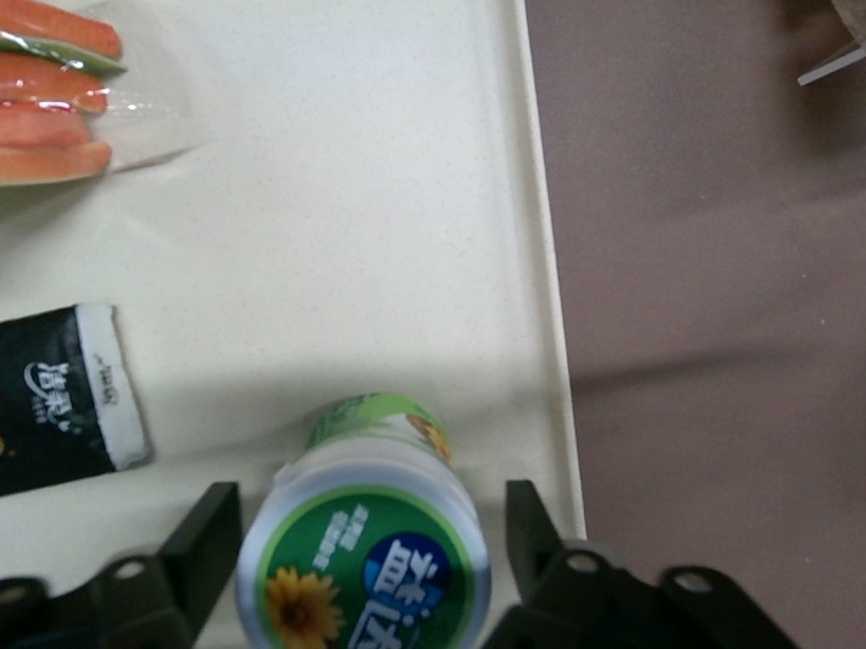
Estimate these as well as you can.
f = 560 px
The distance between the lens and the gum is 11.5 cm.
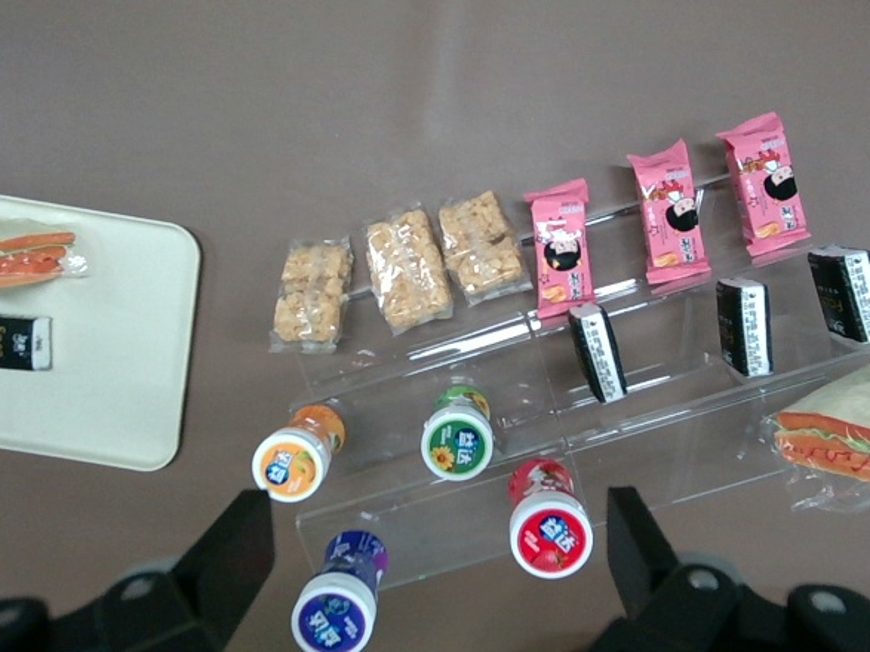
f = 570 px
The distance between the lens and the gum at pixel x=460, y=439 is 43.5 cm.
